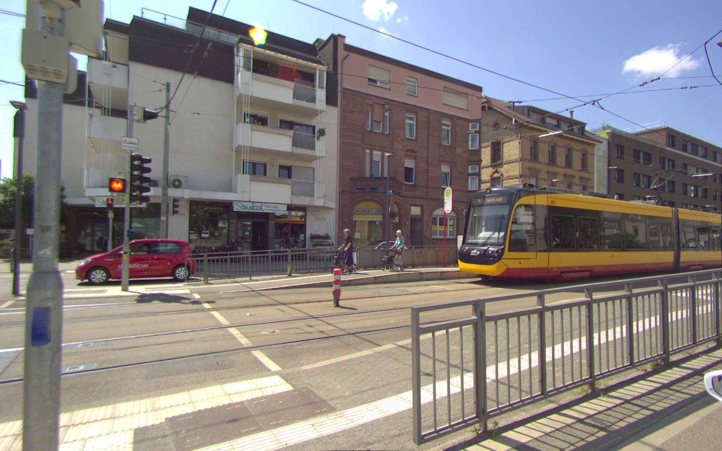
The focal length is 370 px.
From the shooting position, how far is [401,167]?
2840cm

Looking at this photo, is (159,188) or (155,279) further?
(159,188)

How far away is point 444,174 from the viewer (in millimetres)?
36178

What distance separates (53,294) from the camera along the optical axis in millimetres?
8712

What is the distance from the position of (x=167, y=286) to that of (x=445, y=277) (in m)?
9.26

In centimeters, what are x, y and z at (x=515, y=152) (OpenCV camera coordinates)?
(1484, -717, 3623)

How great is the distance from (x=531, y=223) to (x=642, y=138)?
49309mm

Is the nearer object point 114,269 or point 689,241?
point 114,269

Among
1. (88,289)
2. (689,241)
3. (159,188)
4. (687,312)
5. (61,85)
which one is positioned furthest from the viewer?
(689,241)

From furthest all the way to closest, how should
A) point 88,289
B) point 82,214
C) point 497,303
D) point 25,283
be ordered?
point 82,214, point 25,283, point 88,289, point 497,303

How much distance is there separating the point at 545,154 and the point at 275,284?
35854 millimetres

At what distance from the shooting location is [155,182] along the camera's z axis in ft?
63.0

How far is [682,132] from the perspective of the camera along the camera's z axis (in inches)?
2213

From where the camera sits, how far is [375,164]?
29.3 m

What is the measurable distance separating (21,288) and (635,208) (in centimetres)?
2256

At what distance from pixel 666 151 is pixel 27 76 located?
6935cm

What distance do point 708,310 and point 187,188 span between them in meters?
19.8

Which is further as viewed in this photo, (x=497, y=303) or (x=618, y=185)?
(x=618, y=185)

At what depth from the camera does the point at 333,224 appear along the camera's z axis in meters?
25.4

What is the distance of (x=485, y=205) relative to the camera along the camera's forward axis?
13554mm

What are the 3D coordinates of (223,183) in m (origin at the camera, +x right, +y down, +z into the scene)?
(-8.17, -2.49, 21.57)

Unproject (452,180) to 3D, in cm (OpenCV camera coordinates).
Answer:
(753, -384, 3119)

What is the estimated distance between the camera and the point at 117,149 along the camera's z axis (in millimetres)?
22951
